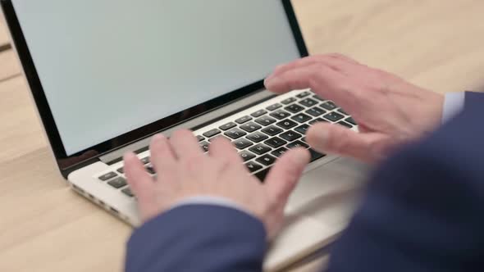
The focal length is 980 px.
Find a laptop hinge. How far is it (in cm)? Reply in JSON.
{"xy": [191, 124], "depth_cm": 93.5}
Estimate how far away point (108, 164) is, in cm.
88.6
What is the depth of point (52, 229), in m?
0.835
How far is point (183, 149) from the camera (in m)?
0.795
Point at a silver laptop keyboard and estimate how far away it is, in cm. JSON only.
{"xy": [261, 135], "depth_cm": 90.3}
